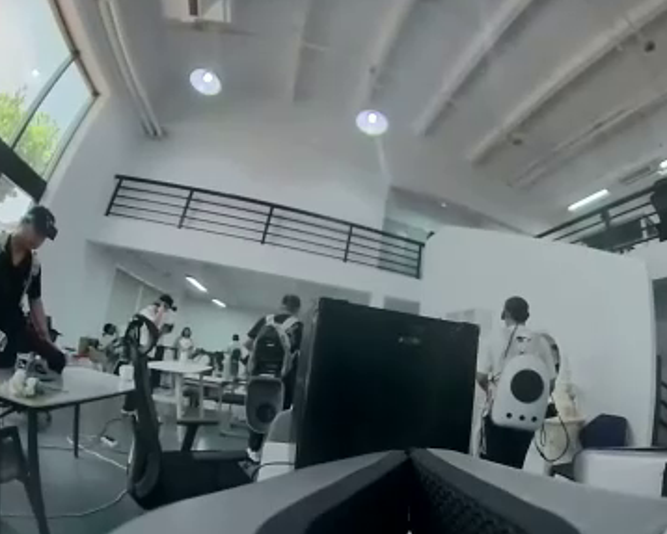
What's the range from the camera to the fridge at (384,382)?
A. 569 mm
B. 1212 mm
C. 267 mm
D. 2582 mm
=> A
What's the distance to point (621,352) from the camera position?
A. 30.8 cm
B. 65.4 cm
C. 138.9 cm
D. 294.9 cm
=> C
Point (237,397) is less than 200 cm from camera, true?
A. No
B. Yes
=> A
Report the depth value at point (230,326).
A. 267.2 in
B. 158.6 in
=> A
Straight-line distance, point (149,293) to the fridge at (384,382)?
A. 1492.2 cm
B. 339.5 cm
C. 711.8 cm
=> C
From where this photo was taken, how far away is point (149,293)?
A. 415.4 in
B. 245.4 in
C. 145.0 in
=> B
